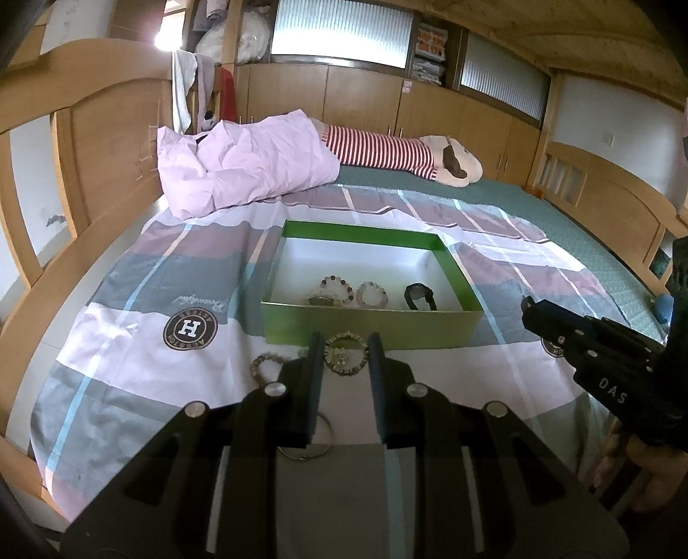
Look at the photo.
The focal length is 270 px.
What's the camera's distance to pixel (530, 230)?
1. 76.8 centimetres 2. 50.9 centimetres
1.
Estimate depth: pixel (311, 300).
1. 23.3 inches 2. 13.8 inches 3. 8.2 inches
2.
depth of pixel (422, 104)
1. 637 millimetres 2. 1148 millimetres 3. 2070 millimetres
2.
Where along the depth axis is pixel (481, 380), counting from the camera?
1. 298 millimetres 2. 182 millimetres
1.
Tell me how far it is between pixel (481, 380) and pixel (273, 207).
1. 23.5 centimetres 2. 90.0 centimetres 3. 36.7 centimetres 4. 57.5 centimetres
4.
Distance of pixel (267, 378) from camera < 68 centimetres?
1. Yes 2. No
1.
